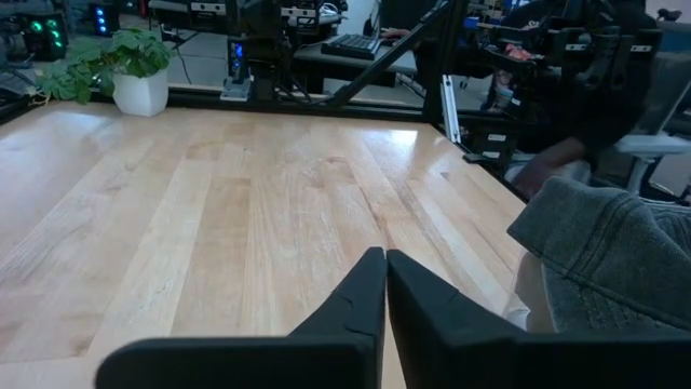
Q1. Am I right that the point at <203, 281> is closer to the camera than the point at <249, 88>, or not? Format: JSON
A1. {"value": true}

Q2. Compute the norm of the vector from the point at <203, 281> to the point at <249, 88>. Answer in cm. Format: JSON
A2. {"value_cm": 50.4}

Q3. Along the camera's viewing axis, how much farther is the point at <138, 178> than the point at <189, 249> in cm? Format: JSON
A3. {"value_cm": 9.4}

